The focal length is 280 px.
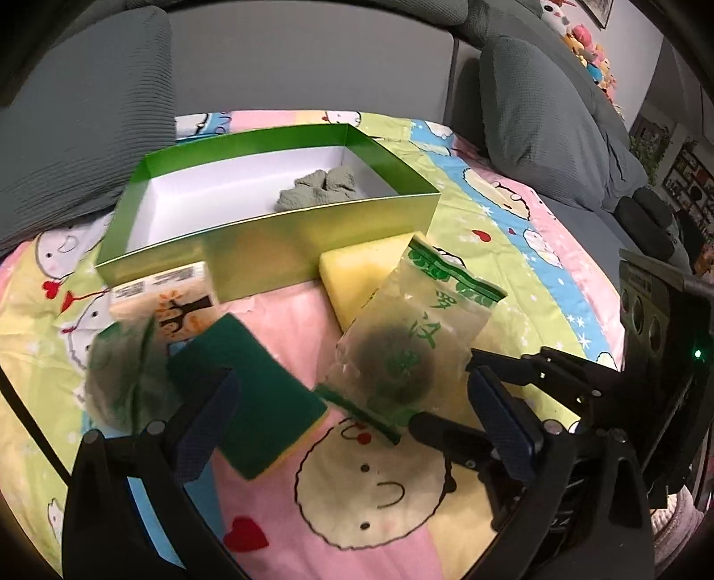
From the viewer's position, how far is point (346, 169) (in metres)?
0.305

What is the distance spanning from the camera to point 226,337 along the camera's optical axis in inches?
6.04

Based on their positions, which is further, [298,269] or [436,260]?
[298,269]

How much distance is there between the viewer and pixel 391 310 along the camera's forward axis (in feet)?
0.447

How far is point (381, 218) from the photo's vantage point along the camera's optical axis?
20.2 centimetres

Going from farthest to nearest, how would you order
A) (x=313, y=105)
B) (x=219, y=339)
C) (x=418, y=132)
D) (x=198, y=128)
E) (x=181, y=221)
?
1. (x=418, y=132)
2. (x=313, y=105)
3. (x=198, y=128)
4. (x=181, y=221)
5. (x=219, y=339)

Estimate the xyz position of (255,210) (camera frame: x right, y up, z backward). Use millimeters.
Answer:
(-114, 90, -279)

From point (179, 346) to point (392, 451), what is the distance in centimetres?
16.6

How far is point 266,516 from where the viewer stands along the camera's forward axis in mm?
111

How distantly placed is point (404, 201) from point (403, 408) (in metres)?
0.146

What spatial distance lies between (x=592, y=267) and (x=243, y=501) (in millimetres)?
576

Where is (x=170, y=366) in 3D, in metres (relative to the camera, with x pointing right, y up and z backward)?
(-0.115, -0.046, -0.134)

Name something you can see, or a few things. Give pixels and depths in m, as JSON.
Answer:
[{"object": "green-topped sponge", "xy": [254, 397], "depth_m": 0.135}, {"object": "grey-green cloth", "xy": [319, 189], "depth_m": 0.256}, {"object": "dark scrubber", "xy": [410, 343], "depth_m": 0.130}, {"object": "small printed box", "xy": [174, 299], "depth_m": 0.137}, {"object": "yellow sponge", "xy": [361, 272], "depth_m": 0.194}, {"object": "green open box", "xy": [312, 241], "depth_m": 0.190}]

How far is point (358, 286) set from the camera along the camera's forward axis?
0.189 meters

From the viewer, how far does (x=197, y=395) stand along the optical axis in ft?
0.260

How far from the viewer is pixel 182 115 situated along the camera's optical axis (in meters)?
0.355

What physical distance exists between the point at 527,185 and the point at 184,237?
0.630 metres

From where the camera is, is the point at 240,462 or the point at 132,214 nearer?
the point at 240,462
